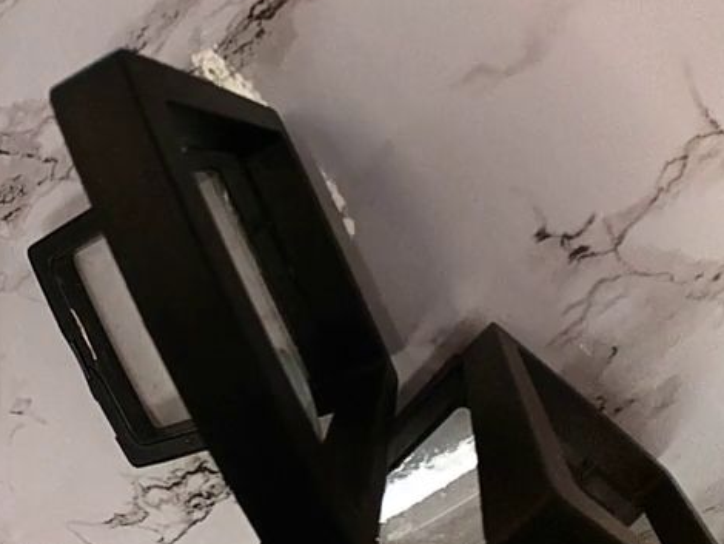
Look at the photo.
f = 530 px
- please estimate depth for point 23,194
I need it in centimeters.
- 13.3 cm
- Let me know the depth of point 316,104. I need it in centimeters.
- 11.8 cm
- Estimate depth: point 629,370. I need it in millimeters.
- 121 mm
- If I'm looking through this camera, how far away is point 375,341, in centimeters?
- 11.4 cm
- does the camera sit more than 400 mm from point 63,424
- No
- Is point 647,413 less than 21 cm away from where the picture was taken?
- Yes
